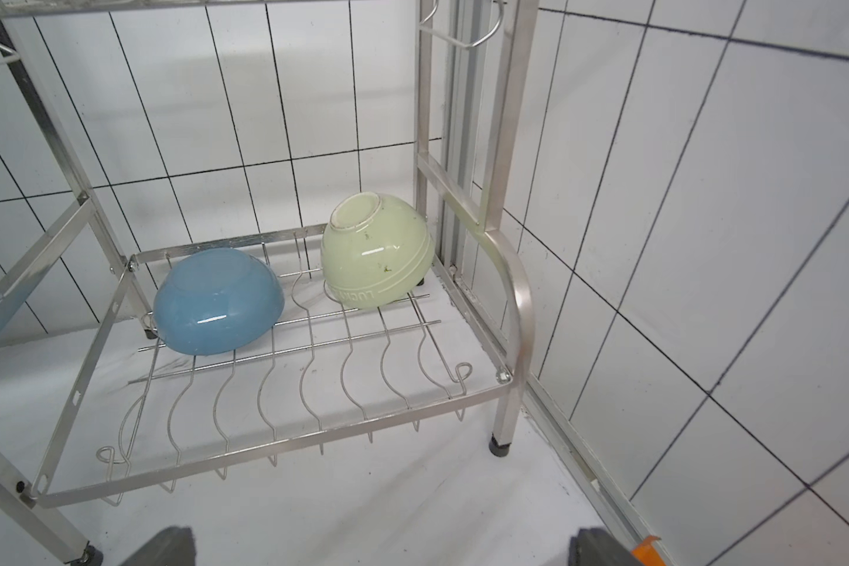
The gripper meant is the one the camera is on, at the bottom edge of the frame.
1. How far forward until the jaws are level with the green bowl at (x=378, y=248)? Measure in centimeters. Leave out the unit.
27.5
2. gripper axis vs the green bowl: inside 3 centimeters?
Yes.
